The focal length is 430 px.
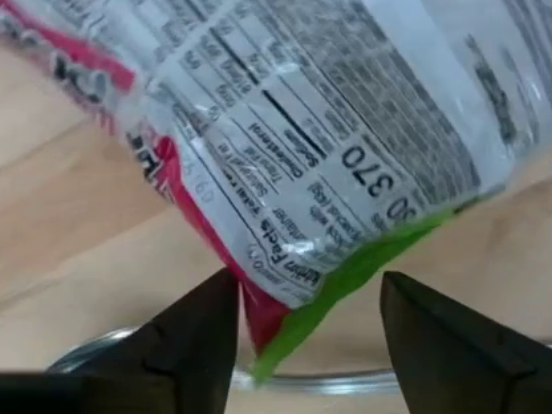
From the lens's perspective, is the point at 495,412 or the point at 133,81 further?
the point at 133,81

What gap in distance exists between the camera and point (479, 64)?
0.08m

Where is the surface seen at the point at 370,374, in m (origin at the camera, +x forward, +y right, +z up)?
(0.145, 0.032, -0.057)

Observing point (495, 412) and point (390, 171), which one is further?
point (390, 171)

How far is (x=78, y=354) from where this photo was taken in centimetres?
14.5

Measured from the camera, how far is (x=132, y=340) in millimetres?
67

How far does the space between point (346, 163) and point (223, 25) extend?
0.04 metres

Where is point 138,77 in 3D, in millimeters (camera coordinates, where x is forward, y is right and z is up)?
(89, -28, 27)

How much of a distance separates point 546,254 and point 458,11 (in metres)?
0.09

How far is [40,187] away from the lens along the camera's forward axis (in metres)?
0.13

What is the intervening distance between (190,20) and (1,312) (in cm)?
12.3

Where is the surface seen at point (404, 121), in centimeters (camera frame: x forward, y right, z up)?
(8.7, 2.6, 1.7)

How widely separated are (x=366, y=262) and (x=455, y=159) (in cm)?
3.1

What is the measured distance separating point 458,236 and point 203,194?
0.08 m

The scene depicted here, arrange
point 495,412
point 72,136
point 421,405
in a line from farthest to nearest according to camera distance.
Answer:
point 72,136, point 421,405, point 495,412

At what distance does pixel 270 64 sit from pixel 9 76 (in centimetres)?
8.9

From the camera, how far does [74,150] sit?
131mm

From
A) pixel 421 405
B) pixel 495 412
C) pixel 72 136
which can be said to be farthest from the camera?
pixel 72 136

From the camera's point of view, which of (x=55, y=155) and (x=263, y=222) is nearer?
(x=263, y=222)

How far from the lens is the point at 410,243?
0.355 feet

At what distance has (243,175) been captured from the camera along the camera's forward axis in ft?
0.30

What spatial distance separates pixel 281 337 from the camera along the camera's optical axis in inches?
4.28

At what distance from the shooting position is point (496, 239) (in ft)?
0.43
